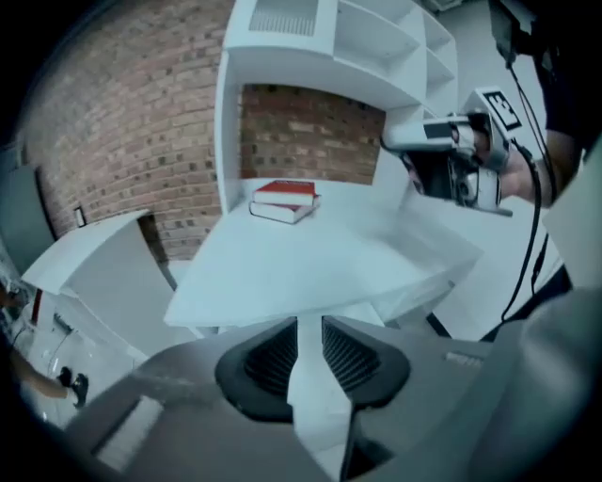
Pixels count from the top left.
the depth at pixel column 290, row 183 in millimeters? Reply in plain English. 494 millimetres from the camera.
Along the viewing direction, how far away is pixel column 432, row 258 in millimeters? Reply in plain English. I'd say 294 millimetres.
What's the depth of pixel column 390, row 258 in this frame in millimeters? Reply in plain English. It's about 283 millimetres away.
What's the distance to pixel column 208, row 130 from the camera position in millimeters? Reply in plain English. 457 millimetres or so.
